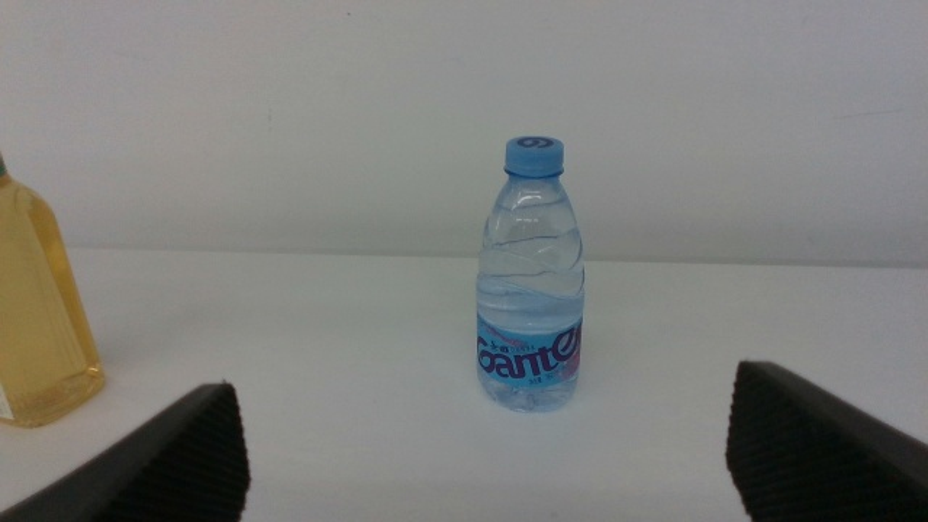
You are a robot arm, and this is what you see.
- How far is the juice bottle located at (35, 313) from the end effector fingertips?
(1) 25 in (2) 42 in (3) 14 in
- 3
